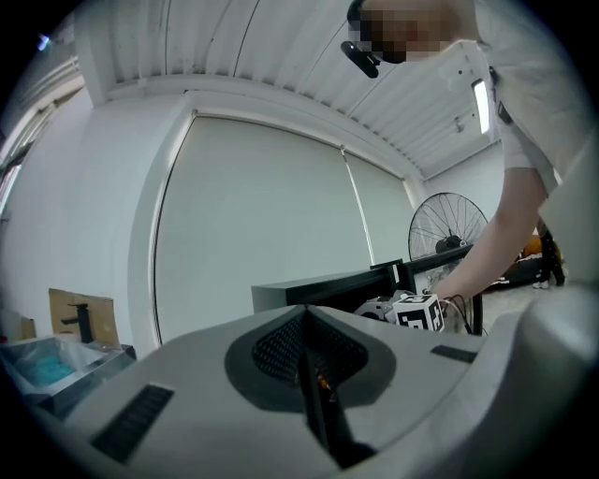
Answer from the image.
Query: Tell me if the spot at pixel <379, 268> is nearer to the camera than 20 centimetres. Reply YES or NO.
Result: NO
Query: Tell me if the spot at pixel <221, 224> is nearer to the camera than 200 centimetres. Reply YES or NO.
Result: YES
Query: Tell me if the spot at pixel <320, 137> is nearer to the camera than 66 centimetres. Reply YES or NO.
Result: NO
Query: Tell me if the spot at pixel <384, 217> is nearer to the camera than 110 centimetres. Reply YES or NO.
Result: NO
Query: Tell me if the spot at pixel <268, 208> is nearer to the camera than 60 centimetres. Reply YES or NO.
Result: NO
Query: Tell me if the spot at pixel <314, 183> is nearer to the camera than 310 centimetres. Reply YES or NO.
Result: YES
